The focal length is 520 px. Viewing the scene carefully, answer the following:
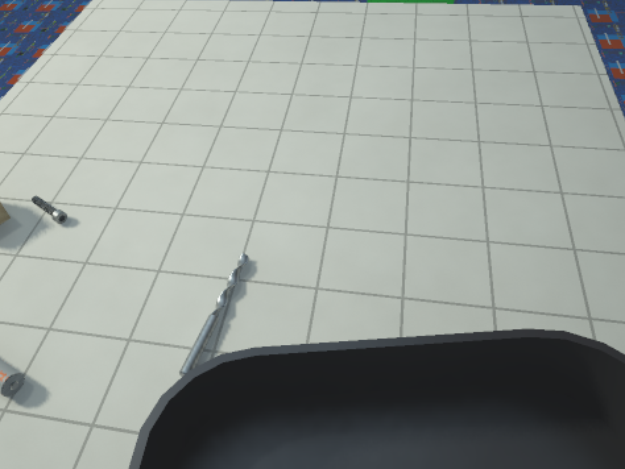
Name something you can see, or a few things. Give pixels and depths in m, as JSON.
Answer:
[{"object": "bolt", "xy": [50, 210], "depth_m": 0.364}]

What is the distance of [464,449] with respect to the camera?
252 millimetres

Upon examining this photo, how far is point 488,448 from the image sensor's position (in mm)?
252

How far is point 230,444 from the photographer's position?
0.835ft

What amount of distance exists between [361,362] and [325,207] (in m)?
0.145

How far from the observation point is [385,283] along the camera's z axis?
32.3 cm

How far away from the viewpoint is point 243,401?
0.877ft

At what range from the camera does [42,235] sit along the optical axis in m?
0.357

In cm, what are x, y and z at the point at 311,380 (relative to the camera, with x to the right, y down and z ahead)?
(-0.1, 7.3, 25.8)

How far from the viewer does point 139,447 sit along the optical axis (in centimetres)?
20.9

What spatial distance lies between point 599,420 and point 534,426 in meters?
0.031

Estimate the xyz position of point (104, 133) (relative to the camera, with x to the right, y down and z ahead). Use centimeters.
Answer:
(-17.6, -8.5, 43.5)

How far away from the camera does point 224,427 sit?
0.854 ft

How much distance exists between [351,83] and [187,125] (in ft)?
0.492
